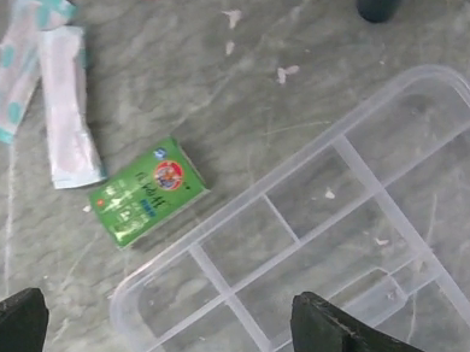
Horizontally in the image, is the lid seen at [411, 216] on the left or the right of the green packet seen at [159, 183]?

Right

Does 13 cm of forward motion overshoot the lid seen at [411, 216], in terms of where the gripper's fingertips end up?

Yes

